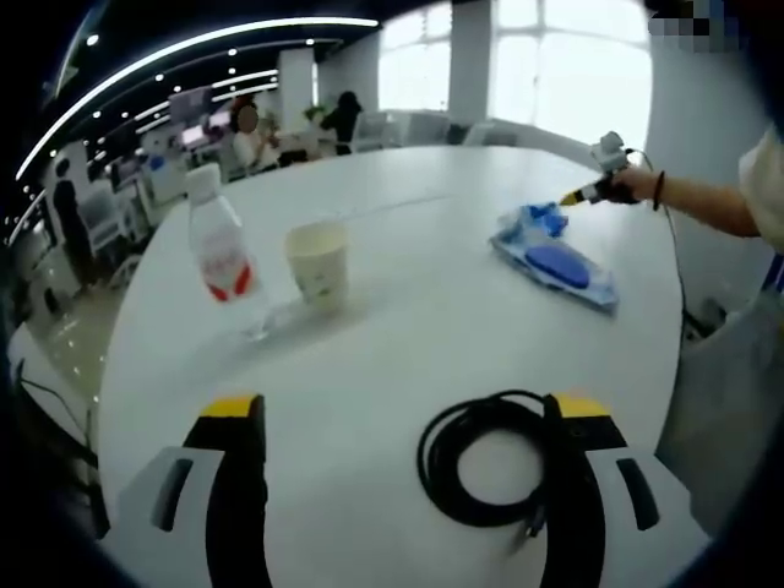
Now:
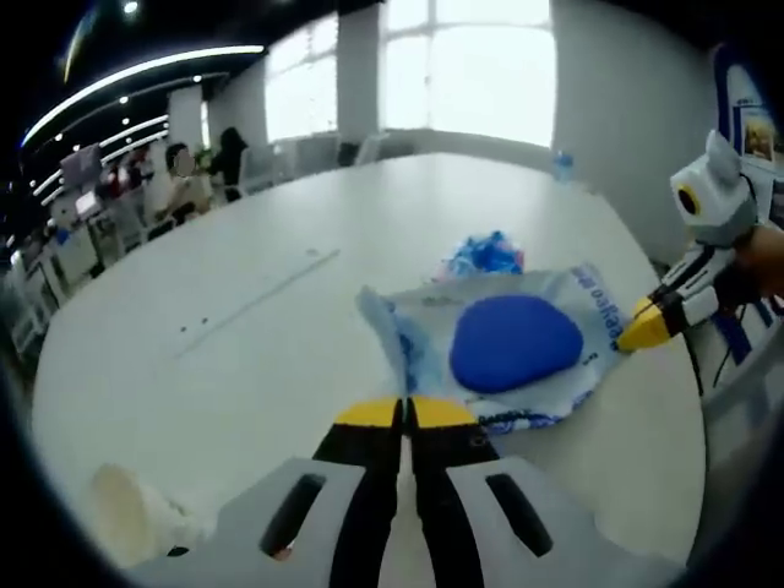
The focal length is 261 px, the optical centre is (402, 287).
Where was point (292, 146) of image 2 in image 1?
[404, 117]
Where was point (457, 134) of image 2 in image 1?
[558, 136]
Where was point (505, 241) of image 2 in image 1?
[555, 209]
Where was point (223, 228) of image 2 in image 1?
[356, 168]
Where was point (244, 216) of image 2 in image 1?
[373, 163]
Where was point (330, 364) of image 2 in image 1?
[437, 237]
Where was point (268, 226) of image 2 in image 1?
[395, 172]
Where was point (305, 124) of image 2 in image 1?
[418, 100]
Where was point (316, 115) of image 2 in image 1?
[429, 94]
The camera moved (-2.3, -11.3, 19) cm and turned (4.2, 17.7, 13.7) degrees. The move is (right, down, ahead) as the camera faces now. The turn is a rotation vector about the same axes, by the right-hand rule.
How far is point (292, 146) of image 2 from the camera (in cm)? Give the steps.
In image 1: (404, 117)
Lens distortion: too large to triangulate
Estimated depth ≈ 190.1 cm
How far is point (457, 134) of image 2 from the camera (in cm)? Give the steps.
In image 1: (558, 136)
Lens distortion: too large to triangulate
Estimated depth ≈ 202.8 cm
